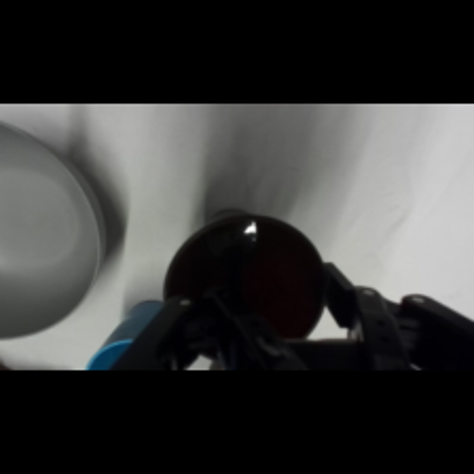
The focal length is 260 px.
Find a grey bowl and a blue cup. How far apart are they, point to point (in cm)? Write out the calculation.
Grey bowl: pixel (51, 223), depth ≈ 24.1 cm
Blue cup: pixel (142, 314), depth ≈ 24.5 cm
Difference in the image plane ≈ 12.1 cm
Depth difference = 24.5 - 24.1 = 0.4 cm
Straight-line distance = sqrt(difference in the image plane^2 + depth difference^2) = sqrt(12.1^2 + 0.4^2) = 12.1 cm
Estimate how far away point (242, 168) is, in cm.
24.8
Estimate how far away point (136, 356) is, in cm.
8.1
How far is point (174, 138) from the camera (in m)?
0.23
